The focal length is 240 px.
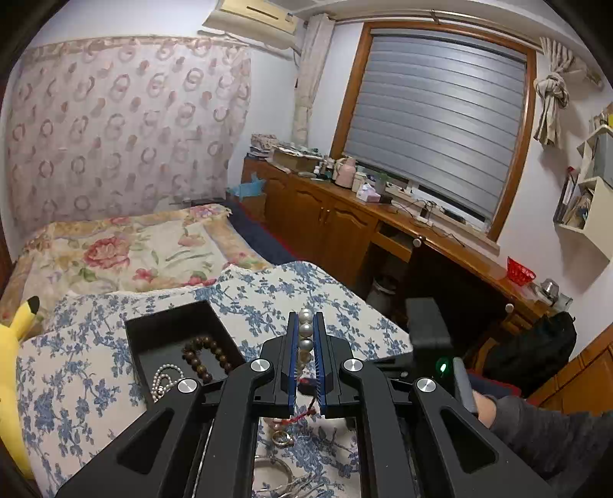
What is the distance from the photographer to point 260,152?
205.1 cm

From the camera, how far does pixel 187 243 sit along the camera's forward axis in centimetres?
103.2

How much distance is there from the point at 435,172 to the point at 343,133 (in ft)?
2.88

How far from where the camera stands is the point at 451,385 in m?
0.13

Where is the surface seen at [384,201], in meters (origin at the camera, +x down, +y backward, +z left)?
(-0.436, -1.624, -0.571)

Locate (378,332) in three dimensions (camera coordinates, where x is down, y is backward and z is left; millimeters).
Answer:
(137, -421, -137)

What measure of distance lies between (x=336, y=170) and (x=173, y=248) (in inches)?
53.00

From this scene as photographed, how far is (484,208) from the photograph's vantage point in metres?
1.24

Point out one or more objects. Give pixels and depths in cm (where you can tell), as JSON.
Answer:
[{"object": "yellow plush toy", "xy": [10, 367]}, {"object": "white pearl necklace", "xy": [305, 329]}, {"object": "small pearl bracelet", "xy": [163, 376]}, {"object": "wooden cabinet", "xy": [345, 226], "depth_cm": 151.2}, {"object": "wooden bead bracelet", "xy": [203, 354]}]

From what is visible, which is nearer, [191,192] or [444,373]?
[444,373]

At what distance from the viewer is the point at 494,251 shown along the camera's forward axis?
1.20 m

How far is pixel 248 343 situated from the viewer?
0.34 m

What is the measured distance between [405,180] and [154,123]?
2.06 meters

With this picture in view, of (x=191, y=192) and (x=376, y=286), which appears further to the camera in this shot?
(x=191, y=192)

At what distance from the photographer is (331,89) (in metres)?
1.75

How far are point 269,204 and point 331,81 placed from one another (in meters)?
1.33

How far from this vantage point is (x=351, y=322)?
43.1cm

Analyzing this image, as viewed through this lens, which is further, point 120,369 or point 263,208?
point 263,208
